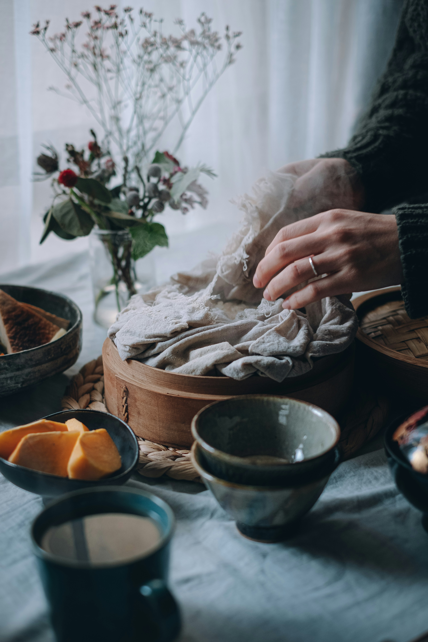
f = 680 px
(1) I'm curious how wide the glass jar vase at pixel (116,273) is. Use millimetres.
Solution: 80 millimetres
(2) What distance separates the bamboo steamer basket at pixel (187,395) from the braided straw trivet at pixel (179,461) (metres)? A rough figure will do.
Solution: 0.06 metres
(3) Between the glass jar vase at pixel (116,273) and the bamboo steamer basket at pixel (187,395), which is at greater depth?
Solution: the glass jar vase
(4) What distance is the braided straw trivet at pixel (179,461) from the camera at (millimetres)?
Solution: 599 millimetres
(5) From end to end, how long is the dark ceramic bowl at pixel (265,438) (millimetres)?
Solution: 116 millimetres
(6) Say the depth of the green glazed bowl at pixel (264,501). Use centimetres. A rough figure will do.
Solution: 49 centimetres
